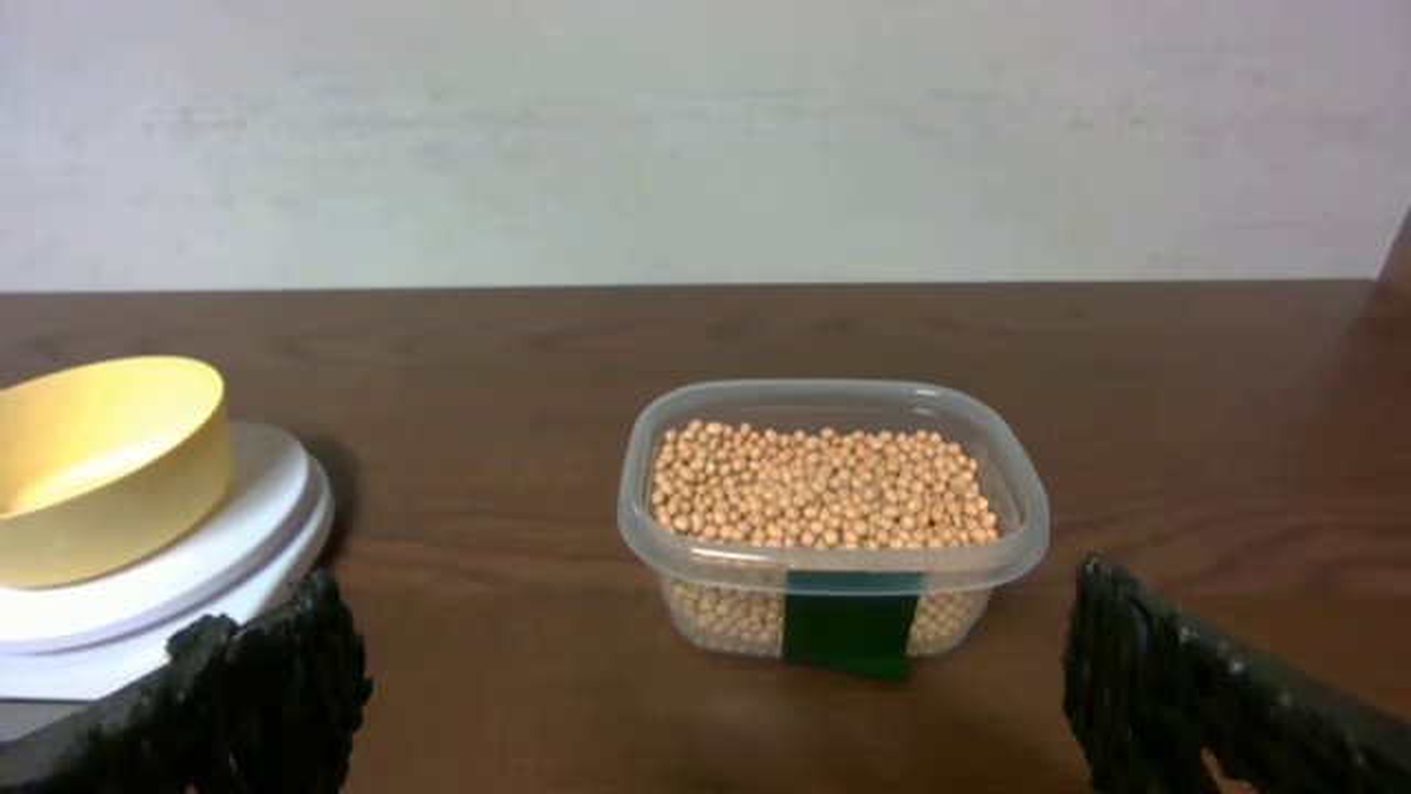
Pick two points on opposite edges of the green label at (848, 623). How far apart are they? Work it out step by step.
True size: about 4.8 cm
Opposite edges: (783, 620), (911, 626)
Size in the image = sqrt((911 - 783)^2 + (626 - 620)^2) = 128 px
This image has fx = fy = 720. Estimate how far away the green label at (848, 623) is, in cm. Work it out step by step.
Distance = focal length * true size / size in the image = 720 * 4.8 / 128 = 27.0 cm
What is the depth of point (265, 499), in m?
0.32
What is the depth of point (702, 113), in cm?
55.0
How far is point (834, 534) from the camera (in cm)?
26.8
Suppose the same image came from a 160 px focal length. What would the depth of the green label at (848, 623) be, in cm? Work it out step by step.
Distance = focal length * true size / size in the image = 160 * 4.8 / 128 = 6.0 cm
